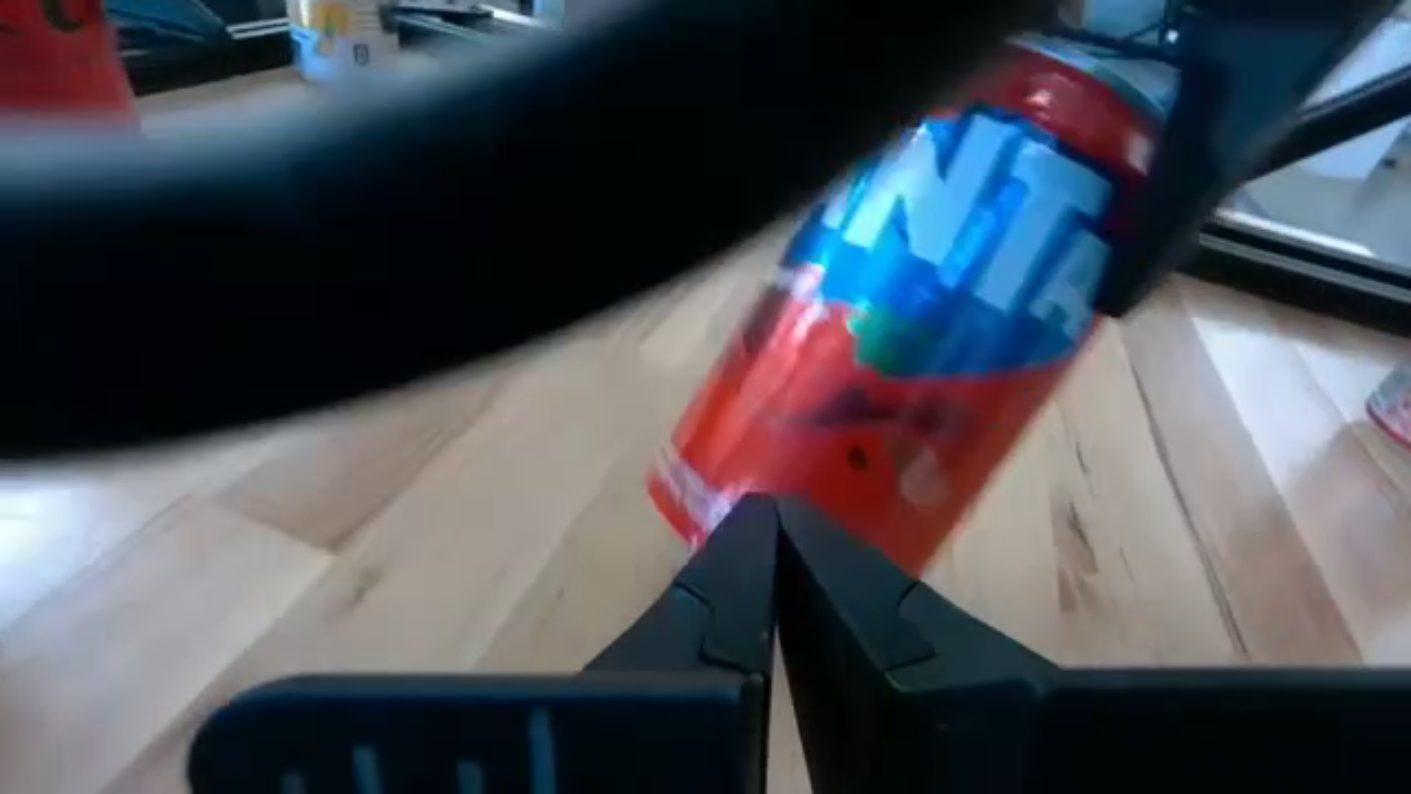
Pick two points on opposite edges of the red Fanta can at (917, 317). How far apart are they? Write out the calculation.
True span ~ 5.8 cm
Opposite edges: (797, 234), (1041, 404)
Apparent span = sqrt((1041 - 797)**2 + (404 - 234)**2) = 297 px
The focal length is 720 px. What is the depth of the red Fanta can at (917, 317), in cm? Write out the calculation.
Distance = focal length * true span / apparent span = 720 * 5.8 / 297 = 14.1 cm
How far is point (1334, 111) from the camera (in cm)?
36.4
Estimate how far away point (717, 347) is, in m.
0.271
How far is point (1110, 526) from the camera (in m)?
0.230
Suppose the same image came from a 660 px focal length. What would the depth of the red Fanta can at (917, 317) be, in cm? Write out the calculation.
Distance = focal length * true span / apparent span = 660 * 5.8 / 297 = 12.9 cm
